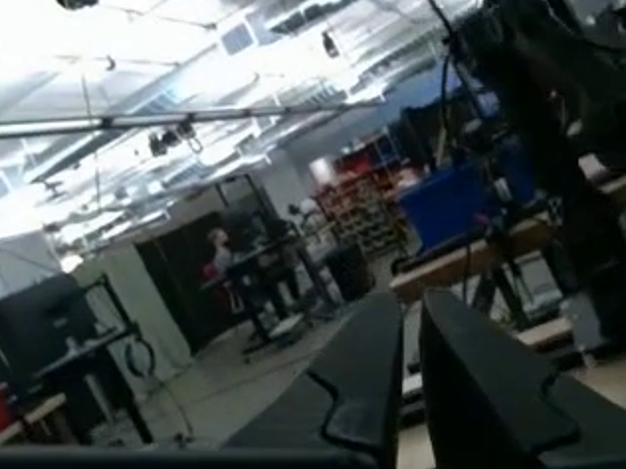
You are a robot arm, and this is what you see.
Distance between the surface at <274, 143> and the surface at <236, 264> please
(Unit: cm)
I get 112.7 centimeters.
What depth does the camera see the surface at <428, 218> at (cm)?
Looks like 202.9 centimeters.
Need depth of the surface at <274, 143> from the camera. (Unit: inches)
The depth is 227.6 inches.
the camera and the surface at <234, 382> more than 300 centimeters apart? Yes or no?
yes
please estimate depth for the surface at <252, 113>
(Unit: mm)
Its depth is about 5626 millimeters.
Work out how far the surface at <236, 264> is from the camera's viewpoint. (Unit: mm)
5781 millimeters or so.
